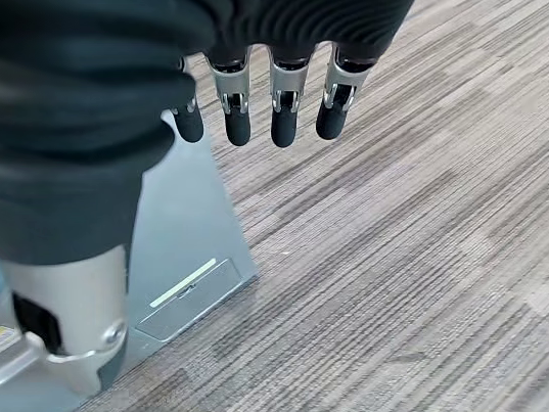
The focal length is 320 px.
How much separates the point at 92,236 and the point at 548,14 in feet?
3.805

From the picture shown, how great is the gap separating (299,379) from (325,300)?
0.113 m

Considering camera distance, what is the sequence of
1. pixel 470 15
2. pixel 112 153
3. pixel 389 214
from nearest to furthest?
pixel 112 153, pixel 389 214, pixel 470 15

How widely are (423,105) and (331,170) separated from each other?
0.264 m

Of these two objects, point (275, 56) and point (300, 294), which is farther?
point (300, 294)

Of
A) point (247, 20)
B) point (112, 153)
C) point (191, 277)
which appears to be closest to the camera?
point (112, 153)

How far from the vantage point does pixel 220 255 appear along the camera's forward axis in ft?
1.315

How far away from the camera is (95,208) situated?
0.064 m

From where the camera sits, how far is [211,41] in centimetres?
7.2

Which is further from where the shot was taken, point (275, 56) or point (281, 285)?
point (281, 285)

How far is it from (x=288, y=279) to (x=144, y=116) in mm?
441

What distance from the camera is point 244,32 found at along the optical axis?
93mm

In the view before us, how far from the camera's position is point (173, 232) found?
325mm

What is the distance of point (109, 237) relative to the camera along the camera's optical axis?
0.072 meters

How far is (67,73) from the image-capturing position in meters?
0.048

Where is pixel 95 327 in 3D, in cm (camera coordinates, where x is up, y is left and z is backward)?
(-3.1, 4.5, -7.7)

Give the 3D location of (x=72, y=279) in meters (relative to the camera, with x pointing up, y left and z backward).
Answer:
(-0.016, 0.045, -0.069)

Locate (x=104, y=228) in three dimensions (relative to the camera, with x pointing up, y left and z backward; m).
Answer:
(-0.005, 0.037, -0.069)

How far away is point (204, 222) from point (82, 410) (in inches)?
12.46

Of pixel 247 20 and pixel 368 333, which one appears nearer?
pixel 247 20

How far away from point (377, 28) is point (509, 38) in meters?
0.948

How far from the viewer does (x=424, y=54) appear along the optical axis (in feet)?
2.620

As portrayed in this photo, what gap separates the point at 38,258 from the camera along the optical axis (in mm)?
64
